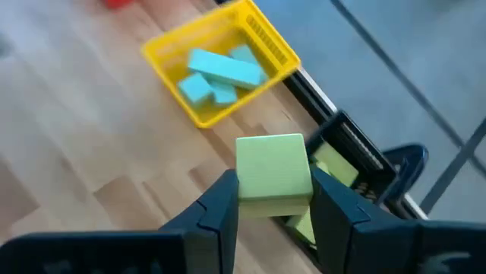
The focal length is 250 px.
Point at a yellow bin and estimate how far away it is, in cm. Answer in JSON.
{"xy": [235, 26], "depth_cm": 34.1}
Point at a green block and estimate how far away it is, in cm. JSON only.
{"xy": [272, 166], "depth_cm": 10.0}
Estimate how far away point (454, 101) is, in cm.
167.9
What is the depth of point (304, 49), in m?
1.449
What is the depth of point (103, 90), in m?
0.295
